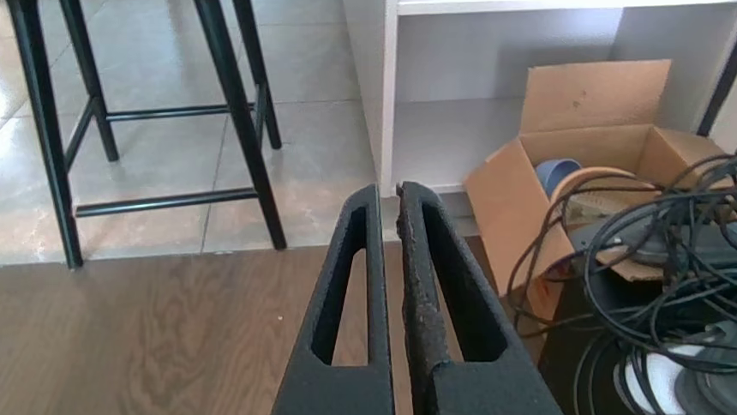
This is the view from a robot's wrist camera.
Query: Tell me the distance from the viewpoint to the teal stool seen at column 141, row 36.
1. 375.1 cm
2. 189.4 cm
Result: 2
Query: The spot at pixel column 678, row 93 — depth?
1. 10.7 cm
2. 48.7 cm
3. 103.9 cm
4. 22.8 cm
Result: 3
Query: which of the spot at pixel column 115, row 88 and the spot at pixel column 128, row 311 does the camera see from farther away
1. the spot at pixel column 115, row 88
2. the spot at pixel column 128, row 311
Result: 1
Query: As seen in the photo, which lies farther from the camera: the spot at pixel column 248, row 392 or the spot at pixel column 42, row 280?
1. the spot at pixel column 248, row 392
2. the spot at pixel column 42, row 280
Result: 2
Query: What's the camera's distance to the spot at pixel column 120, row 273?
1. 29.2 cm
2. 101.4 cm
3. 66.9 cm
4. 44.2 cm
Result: 2
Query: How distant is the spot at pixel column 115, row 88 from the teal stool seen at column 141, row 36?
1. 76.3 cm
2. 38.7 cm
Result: 2
